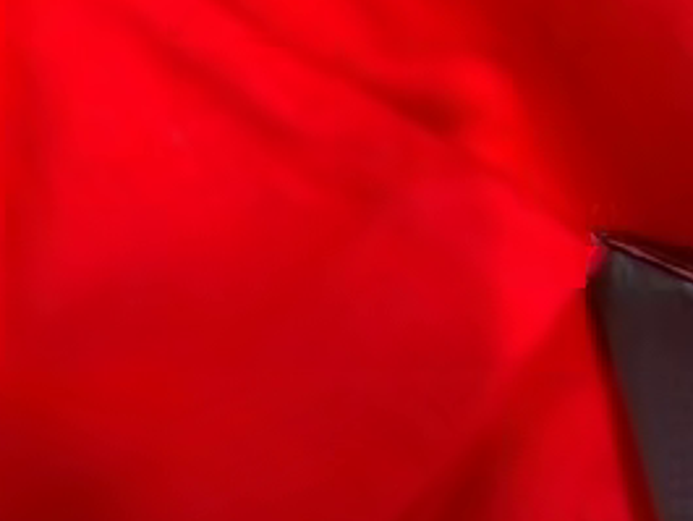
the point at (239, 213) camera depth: 0.101 meters
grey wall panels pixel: can't see any grey wall panels
